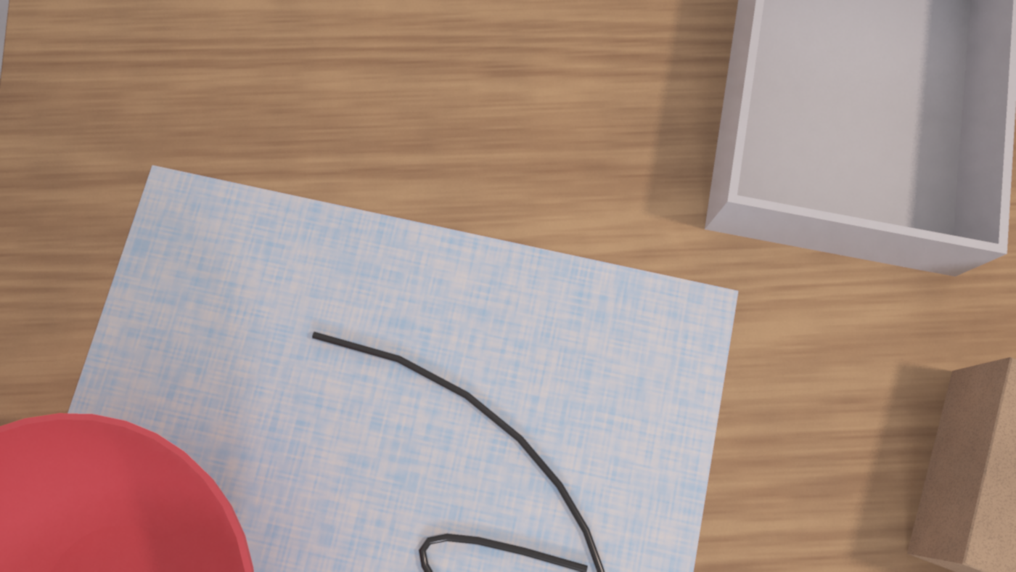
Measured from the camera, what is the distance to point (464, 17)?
0.522 meters

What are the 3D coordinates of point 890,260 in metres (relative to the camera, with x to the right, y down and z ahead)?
(0.225, -0.015, 0.480)

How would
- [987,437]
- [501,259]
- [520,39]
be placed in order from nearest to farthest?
[987,437] < [501,259] < [520,39]

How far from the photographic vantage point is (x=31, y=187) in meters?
0.493

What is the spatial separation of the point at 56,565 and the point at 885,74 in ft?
1.840

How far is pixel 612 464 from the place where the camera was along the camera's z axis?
18.04 inches

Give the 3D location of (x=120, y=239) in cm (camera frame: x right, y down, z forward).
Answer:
(-23.1, -2.8, 48.6)

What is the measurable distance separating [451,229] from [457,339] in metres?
0.066

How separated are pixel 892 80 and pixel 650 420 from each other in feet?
0.865

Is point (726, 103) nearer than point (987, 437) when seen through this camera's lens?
No

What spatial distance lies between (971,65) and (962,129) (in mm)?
41

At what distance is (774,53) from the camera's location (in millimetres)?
514

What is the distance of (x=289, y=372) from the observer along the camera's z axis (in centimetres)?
46.8

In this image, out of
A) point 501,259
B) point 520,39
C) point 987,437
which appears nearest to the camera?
point 987,437

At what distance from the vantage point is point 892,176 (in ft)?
1.628

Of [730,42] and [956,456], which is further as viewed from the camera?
[730,42]

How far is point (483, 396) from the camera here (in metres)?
0.466

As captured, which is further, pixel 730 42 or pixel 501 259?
pixel 730 42

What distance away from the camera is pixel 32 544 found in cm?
43.7

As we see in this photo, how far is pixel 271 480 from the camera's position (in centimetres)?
45.5

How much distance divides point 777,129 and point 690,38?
0.265 feet

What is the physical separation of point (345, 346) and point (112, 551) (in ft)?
0.540

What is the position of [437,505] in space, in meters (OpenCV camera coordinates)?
(-0.039, 0.121, 0.452)
